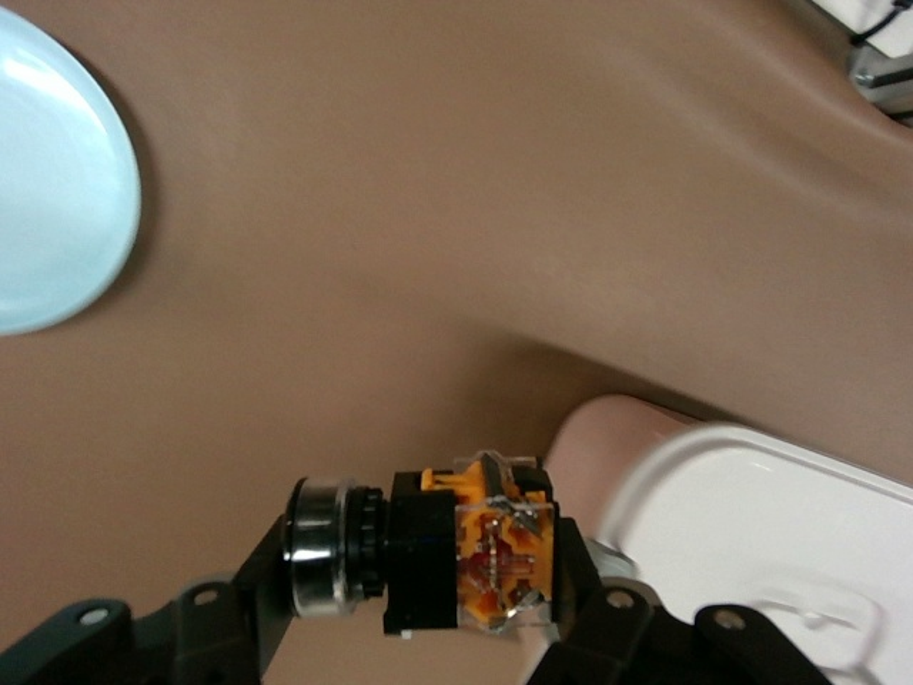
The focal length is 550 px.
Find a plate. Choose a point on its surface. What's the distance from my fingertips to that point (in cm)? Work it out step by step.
Where the fingertips would meet: at (426, 557), depth ~ 16.4 cm
Plate: at (67, 160), depth ~ 32.8 cm
Forward = object depth - fingertip depth = 32.8 - 16.4 = 16.4 cm
Right of the fingertips ~ -22.5 cm
Down from the fingertips ~ -17.5 cm
Total distance = sqrt(forward**2 + right**2 + down**2) = sqrt(16.4**2 + (-22.5)**2 + (-17.5)**2) = 32.9 cm
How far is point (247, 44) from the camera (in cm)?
33.8
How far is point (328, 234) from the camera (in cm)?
37.4
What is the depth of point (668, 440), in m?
0.315
